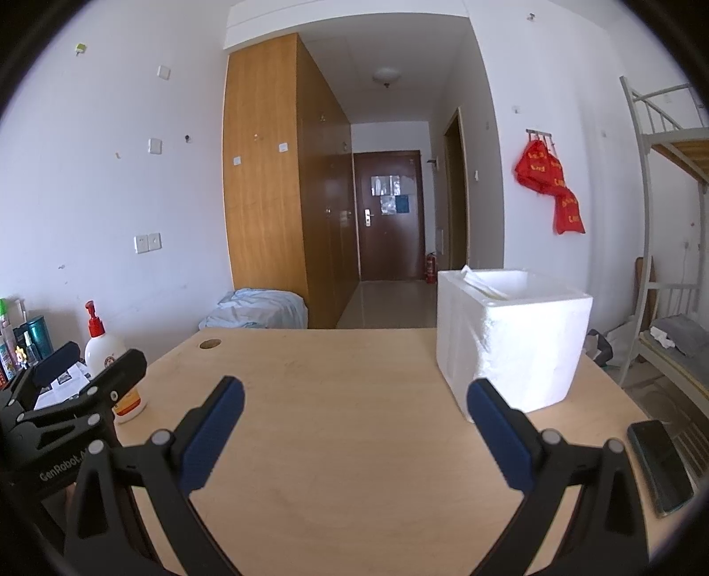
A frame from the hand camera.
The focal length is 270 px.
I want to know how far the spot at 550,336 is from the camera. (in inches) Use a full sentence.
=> The camera sees the spot at 550,336 at a depth of 10.1 in.
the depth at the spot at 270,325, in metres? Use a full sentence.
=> The depth of the spot at 270,325 is 1.426 m.
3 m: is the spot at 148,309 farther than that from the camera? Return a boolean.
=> false
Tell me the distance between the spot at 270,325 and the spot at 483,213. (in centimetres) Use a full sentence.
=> The distance of the spot at 270,325 from the spot at 483,213 is about 162.9 cm.
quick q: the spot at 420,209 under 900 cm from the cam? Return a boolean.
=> true
